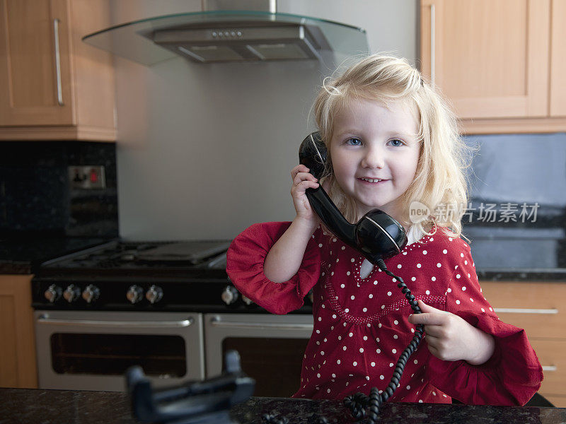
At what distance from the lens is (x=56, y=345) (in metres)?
1.94

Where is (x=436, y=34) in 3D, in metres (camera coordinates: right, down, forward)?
(0.55, -0.63, 1.91)

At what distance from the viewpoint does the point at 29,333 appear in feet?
6.36

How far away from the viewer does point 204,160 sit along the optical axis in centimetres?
243

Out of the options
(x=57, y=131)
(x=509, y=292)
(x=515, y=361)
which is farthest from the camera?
(x=57, y=131)

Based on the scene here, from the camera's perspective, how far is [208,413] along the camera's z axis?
35cm

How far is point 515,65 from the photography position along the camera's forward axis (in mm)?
1879

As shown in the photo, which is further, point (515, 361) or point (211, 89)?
point (211, 89)

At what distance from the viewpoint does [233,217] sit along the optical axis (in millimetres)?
2424

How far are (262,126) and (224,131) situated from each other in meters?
0.17

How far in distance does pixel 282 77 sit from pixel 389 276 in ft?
5.33

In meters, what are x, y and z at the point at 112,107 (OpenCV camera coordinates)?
(-0.77, -0.48, 2.44)

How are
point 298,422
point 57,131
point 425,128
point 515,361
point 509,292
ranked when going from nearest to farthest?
point 298,422
point 515,361
point 425,128
point 509,292
point 57,131

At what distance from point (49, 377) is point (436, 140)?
1.69m

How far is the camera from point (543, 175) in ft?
7.30

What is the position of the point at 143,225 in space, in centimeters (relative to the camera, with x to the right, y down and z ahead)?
(-65, 6, 250)

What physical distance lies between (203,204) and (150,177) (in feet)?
0.92

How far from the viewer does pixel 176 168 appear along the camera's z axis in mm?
2449

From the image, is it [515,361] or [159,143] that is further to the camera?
[159,143]

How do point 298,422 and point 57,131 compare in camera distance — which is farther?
point 57,131

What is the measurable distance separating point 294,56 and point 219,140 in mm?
502

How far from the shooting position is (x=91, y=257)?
209cm

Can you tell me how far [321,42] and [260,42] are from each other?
31cm
